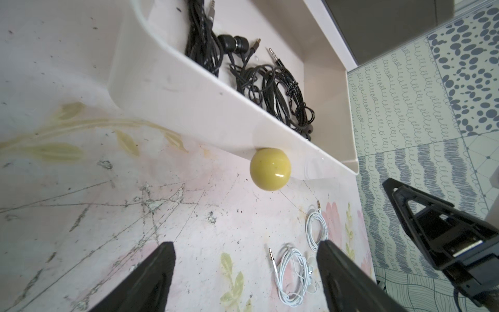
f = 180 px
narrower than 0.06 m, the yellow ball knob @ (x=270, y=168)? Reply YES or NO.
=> YES
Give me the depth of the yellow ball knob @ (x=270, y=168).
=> About 0.113 m
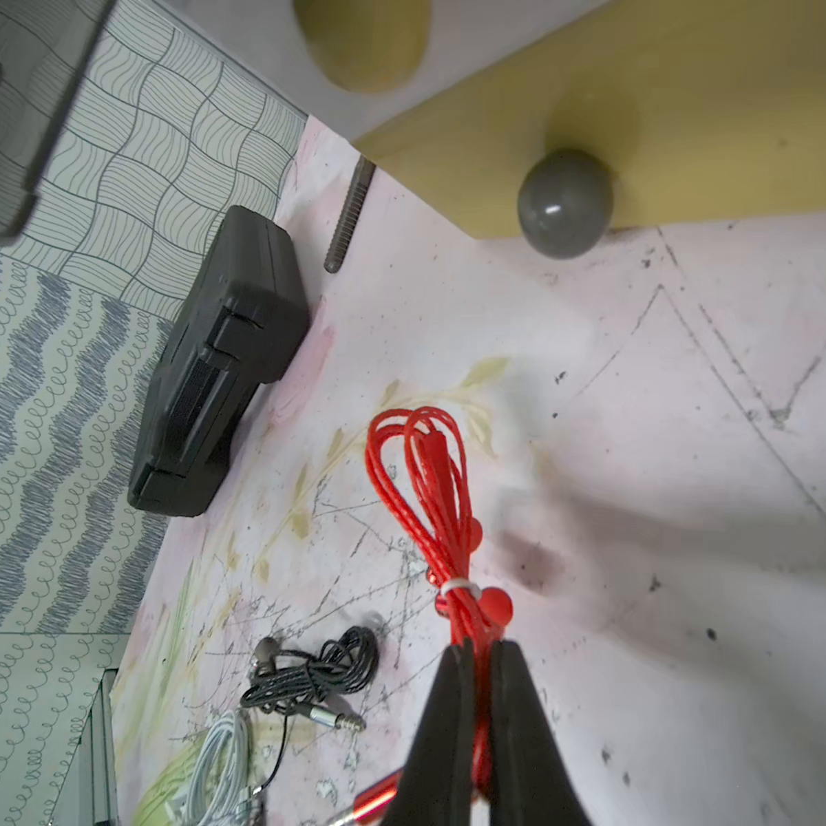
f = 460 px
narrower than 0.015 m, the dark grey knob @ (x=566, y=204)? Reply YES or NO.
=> NO
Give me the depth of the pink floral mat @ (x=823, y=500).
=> About 0.104 m
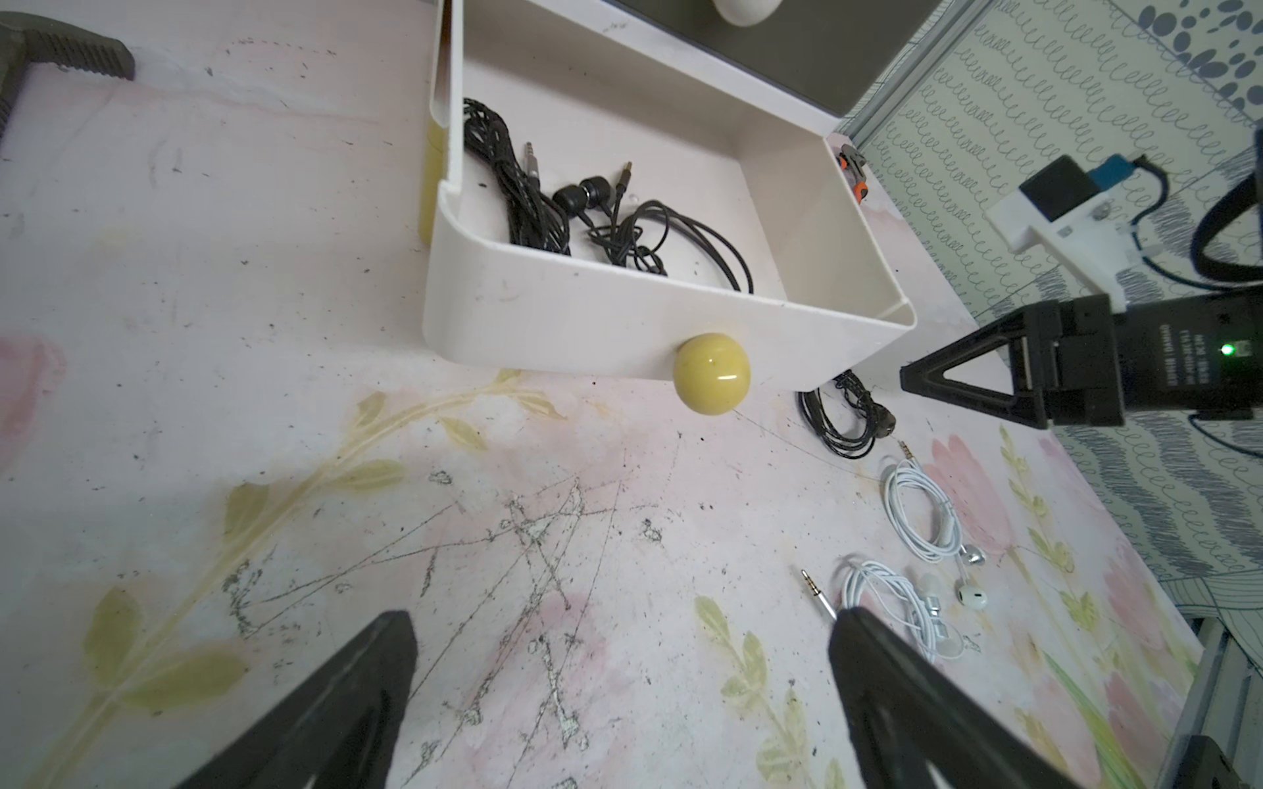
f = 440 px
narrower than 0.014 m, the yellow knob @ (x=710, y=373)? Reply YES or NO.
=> NO
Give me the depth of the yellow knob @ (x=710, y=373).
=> About 0.157 m
